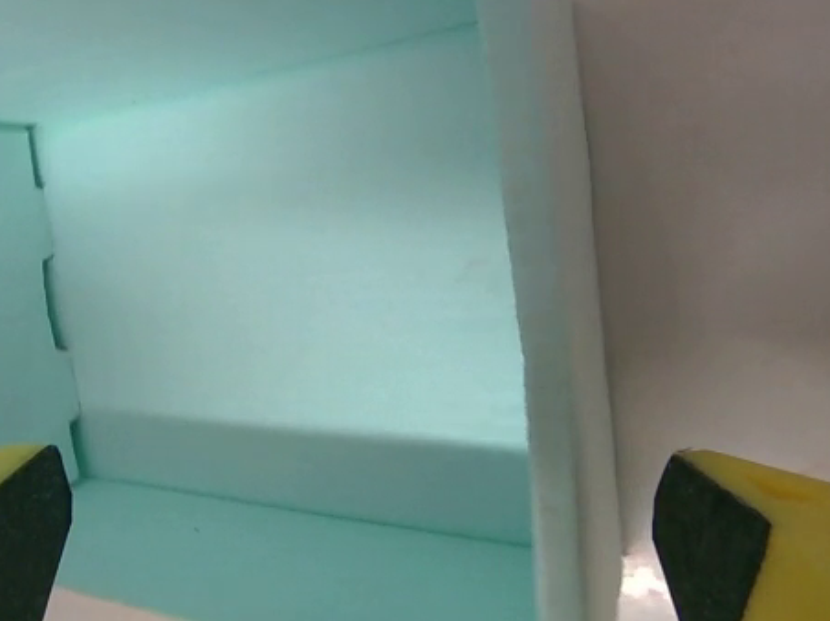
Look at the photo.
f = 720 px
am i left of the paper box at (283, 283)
No.

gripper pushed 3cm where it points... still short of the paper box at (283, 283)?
Yes.

